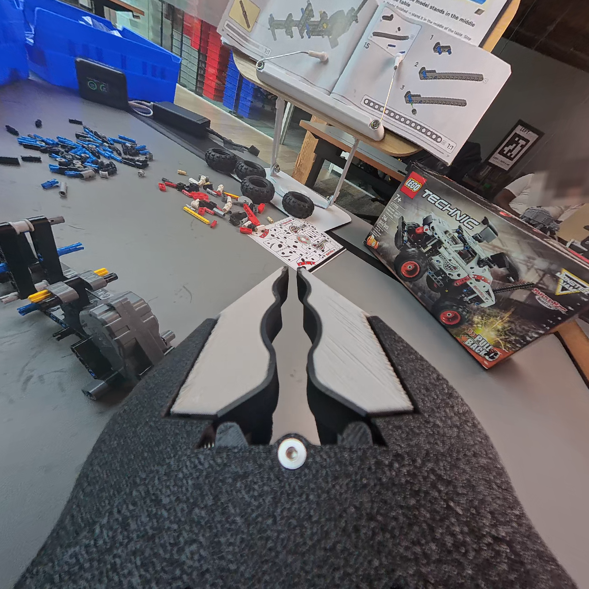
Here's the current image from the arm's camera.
**At what distance from the camera does the spot at [34, 269] appear in centimeters? Answer in JSON.**
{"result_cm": 16.3}

**I need the actual distance from the spot at [14, 61] to the spot at [34, 269], not the on-screen one. Answer in centimeters. Answer in JSON.**
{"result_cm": 50.5}

**What's the distance to the spot at [127, 163] from the camera position in centimeters? Answer in JSON.**
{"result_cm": 34.9}

